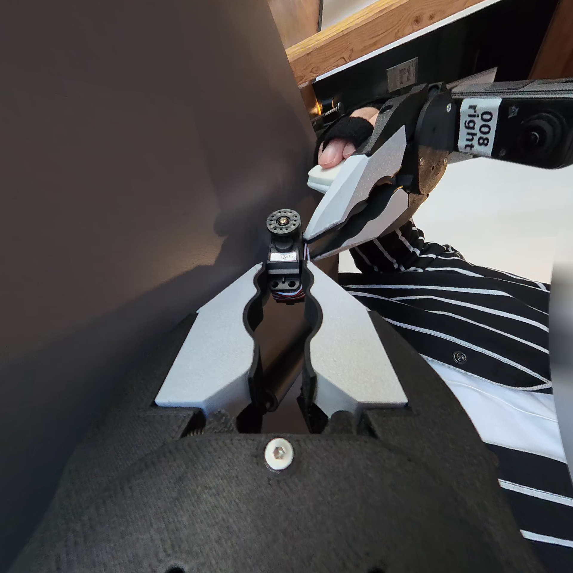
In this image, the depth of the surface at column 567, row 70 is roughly 131.0in.
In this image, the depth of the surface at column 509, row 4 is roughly 114.5in.
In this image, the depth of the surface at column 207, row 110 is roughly 4.8in.
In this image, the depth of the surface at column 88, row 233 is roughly 2.9in.
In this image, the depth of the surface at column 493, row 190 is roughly 83.8in.
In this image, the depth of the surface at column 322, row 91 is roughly 158.3in.
